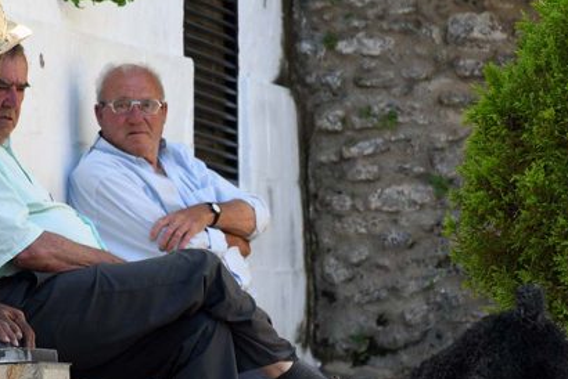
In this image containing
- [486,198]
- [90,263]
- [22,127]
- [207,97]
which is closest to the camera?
[486,198]

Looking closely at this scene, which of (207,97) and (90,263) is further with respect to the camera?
(207,97)

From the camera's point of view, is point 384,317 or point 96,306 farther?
point 384,317

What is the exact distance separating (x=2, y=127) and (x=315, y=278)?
530 cm

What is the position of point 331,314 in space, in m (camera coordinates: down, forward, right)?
(0.55, 14.56, 0.21)

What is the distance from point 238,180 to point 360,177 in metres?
0.75

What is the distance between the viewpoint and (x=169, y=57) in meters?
12.6

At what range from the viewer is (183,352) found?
832 centimetres

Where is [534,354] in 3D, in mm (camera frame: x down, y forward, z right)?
(317, 6351, 478)

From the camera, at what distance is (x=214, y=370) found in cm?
829

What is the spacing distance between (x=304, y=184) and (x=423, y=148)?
63 centimetres

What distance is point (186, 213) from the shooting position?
10779 millimetres

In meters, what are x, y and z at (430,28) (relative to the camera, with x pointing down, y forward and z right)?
(-0.70, 14.43, 0.63)

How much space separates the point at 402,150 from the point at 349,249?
512 millimetres

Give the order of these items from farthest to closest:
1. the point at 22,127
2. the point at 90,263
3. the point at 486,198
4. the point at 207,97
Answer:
the point at 207,97, the point at 22,127, the point at 90,263, the point at 486,198

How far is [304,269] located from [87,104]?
3316 mm

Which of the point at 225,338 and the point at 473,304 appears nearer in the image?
the point at 225,338

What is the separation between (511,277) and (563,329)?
0.56 metres

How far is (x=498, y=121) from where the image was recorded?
739cm

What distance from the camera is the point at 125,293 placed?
8.15 meters

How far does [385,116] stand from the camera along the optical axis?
14.4m

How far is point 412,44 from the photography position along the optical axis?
14.5 m

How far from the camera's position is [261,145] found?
46.4 ft
